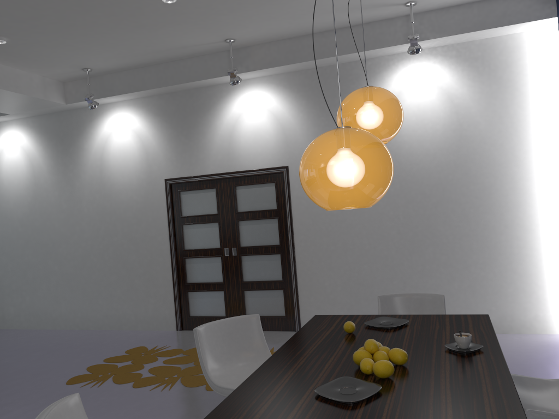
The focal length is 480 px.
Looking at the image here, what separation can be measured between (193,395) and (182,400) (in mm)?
118

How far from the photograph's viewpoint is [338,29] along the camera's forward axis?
5428 millimetres

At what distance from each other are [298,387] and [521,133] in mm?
4246

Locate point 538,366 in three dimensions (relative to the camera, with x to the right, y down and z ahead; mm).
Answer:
(2246, 1366, 4198)

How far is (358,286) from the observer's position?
574cm

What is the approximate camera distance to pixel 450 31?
5050 mm

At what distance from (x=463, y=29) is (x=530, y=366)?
3342 mm

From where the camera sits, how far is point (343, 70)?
5.73 meters

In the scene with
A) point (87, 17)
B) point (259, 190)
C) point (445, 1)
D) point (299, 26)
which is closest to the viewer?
point (87, 17)

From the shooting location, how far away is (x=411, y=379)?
2050mm

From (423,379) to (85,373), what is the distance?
406cm

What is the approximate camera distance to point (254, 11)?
477cm

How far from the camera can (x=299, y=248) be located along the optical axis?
19.6 ft

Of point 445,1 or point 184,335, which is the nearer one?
point 445,1

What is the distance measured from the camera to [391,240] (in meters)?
5.60

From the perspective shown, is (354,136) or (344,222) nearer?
(354,136)

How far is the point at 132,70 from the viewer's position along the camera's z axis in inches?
248

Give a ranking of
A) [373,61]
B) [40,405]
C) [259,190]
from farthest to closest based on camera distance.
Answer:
[259,190] > [373,61] > [40,405]

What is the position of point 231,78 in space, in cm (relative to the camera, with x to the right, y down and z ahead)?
(-55, -150, 554)

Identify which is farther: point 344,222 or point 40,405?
point 344,222

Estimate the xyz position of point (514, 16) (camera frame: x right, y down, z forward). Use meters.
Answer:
(2.35, -1.94, 4.85)

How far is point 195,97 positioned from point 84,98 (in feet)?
4.51

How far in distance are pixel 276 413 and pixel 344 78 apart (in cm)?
461
